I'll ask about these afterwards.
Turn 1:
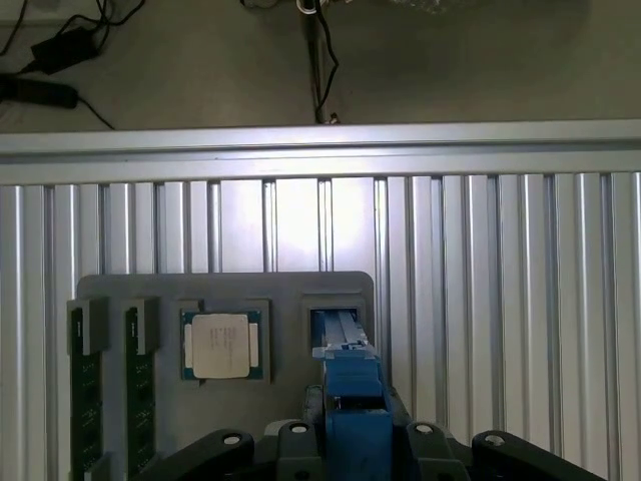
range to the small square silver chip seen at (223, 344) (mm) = 254
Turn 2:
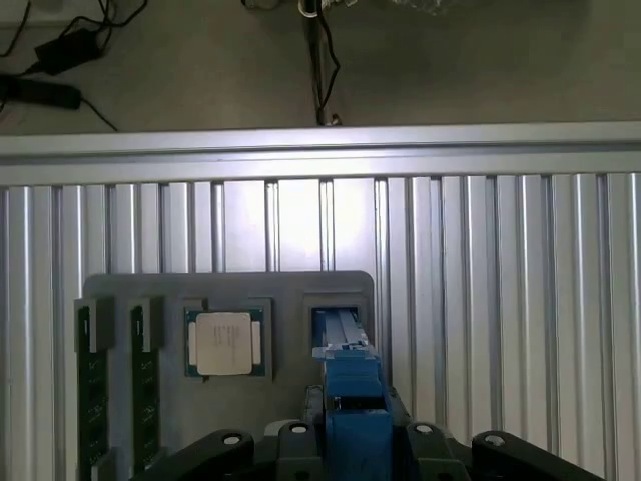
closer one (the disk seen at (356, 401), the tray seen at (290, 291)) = disk
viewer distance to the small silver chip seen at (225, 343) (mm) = 260
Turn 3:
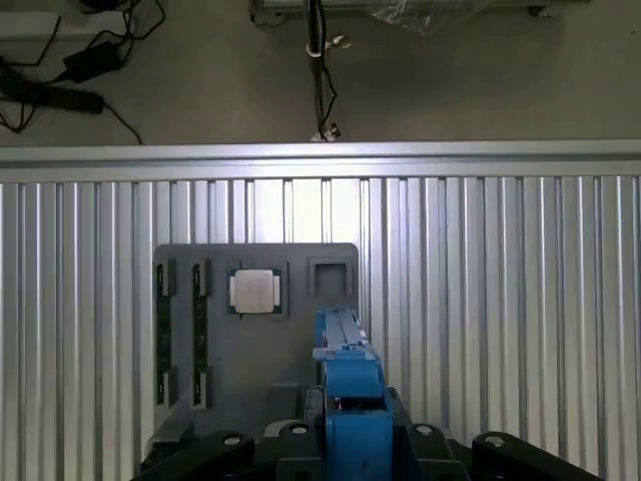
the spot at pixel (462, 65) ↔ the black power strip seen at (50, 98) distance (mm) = 1314
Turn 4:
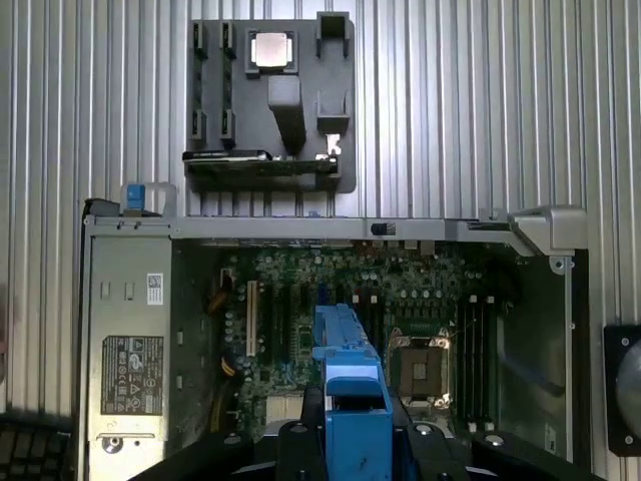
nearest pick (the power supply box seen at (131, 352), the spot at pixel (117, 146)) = power supply box seen at (131, 352)
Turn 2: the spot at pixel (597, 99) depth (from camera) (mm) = 1100
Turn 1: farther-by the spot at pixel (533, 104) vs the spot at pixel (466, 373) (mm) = 823
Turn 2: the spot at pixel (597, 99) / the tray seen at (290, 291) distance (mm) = 1236
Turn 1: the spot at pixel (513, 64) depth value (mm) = 1101
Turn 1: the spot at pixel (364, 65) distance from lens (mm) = 1103
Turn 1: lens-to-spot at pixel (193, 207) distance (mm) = 278
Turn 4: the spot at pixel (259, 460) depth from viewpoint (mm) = 98
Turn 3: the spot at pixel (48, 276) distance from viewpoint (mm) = 403
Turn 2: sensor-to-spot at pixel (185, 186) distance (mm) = 285
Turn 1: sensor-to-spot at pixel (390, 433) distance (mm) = 109
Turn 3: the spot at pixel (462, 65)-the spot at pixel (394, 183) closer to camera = spot at pixel (394, 183)
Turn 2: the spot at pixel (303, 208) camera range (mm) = 284
